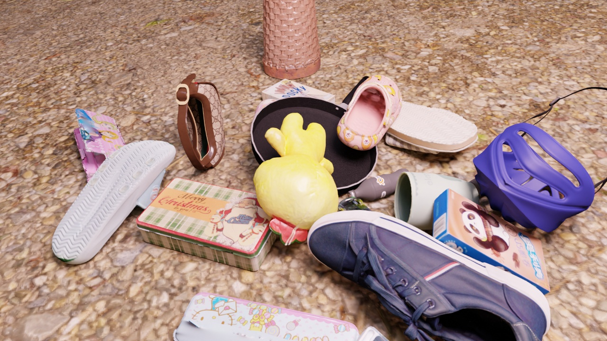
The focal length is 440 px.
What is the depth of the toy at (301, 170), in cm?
63.5
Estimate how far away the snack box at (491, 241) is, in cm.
55.9
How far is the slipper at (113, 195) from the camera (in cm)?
70.1
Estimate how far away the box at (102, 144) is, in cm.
82.6
